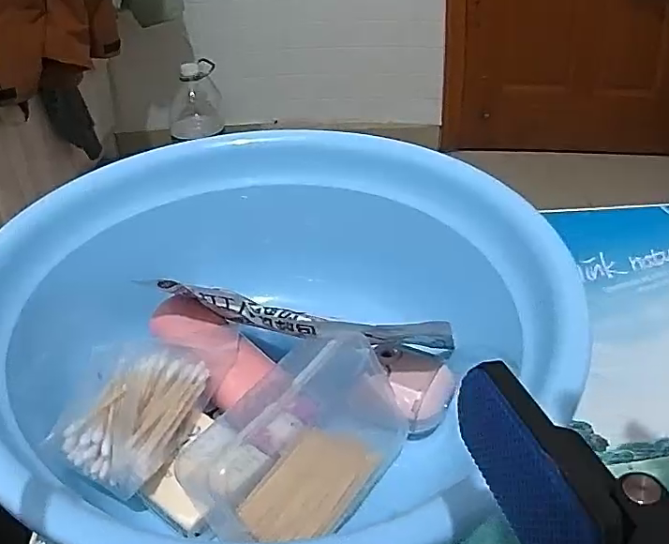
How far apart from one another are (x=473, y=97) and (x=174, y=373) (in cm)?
152.6

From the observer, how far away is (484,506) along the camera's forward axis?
138mm

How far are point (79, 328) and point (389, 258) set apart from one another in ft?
0.547

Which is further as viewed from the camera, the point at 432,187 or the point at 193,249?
the point at 193,249

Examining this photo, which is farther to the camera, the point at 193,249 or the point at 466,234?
the point at 193,249

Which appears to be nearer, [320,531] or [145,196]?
[320,531]

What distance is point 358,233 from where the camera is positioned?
0.319 m

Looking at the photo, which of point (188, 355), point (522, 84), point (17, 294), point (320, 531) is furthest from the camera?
point (522, 84)

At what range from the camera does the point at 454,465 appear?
23.8 centimetres

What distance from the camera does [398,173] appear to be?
0.993 ft

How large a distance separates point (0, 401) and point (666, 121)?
1.956 metres

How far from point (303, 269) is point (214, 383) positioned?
0.096 meters

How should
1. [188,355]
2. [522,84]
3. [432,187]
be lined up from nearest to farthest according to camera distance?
[188,355] < [432,187] < [522,84]

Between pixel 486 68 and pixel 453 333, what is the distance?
4.743 ft

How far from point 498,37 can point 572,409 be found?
1.537 metres

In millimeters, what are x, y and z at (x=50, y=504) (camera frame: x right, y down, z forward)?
(-72, 65, 133)

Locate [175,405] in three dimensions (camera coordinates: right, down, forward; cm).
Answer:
(-6.7, 5.9, 24.0)

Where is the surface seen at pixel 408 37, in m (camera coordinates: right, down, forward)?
(0.224, -0.637, 1.508)

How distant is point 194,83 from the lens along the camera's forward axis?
1.466m

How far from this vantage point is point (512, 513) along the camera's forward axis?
0.092 metres

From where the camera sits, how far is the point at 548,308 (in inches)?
8.28

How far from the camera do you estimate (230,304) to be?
0.913 feet

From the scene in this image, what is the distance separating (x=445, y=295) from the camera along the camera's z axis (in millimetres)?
289
